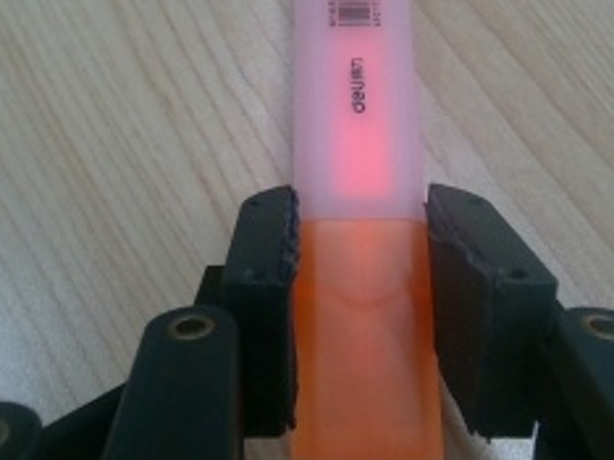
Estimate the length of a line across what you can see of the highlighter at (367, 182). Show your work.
Real size ~ 2.0 cm
Edges: (295, 182), (421, 182)
Apparent size = 421 - 295 = 126 px
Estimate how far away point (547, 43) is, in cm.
13.1
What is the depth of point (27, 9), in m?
0.139
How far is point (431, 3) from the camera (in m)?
0.136
